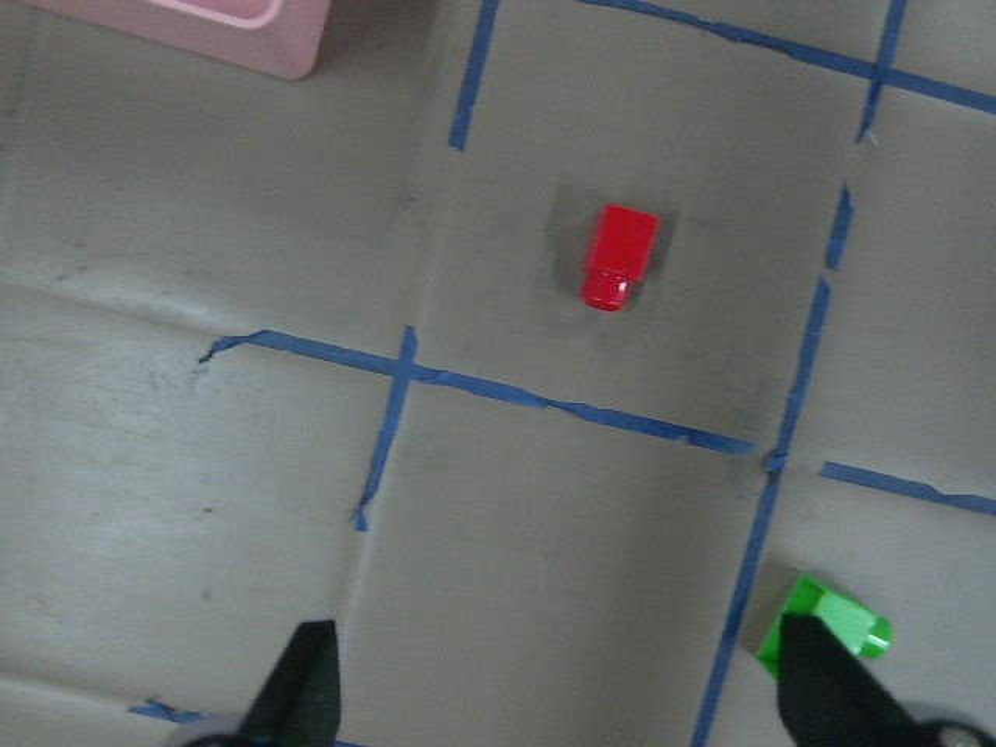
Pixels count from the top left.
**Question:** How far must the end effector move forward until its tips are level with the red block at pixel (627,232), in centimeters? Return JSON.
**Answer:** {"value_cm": 25.7}

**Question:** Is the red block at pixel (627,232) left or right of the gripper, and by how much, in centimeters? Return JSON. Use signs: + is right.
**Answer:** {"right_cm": 5.8}

